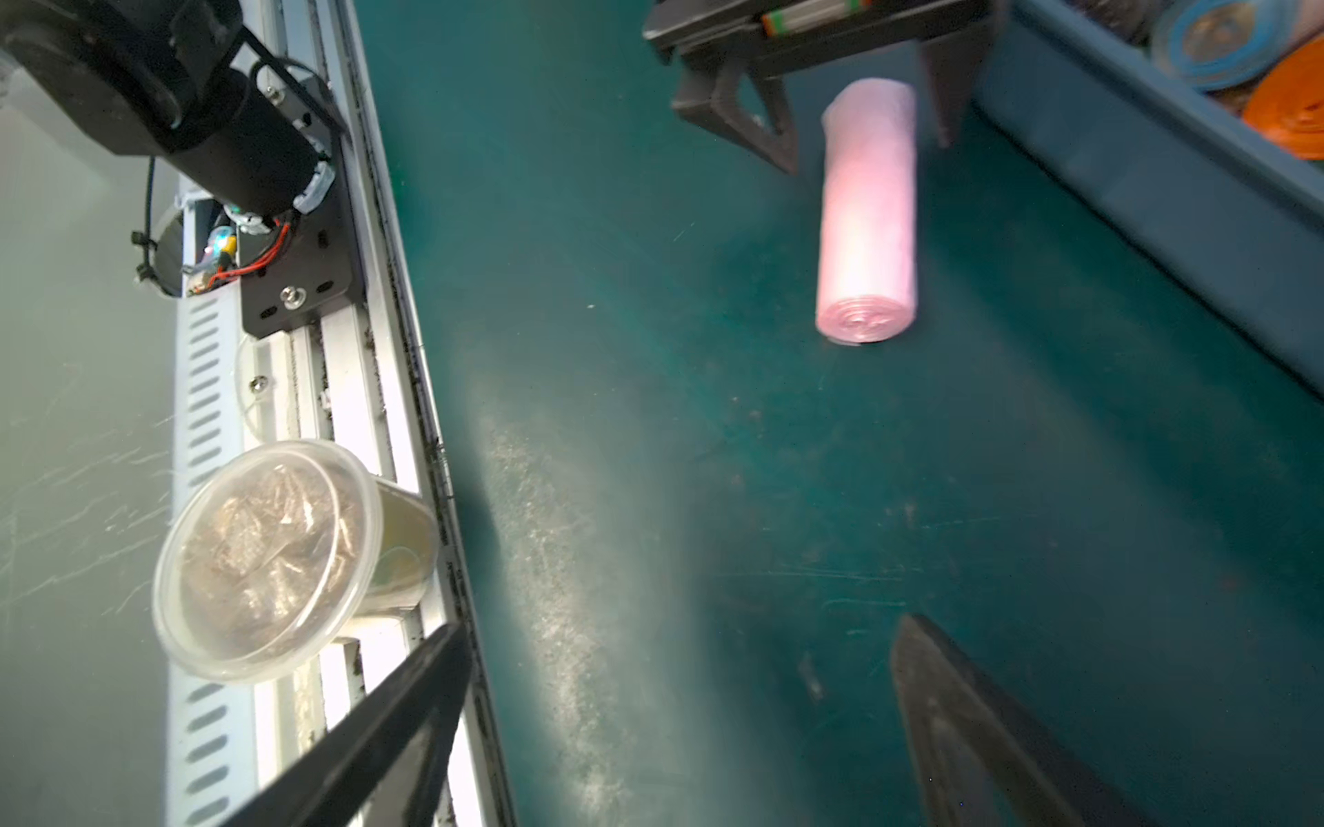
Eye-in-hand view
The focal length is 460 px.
> Along whichever side is longest, how long is the pink roll seen at (866, 245)? Give it in m.
0.132 metres
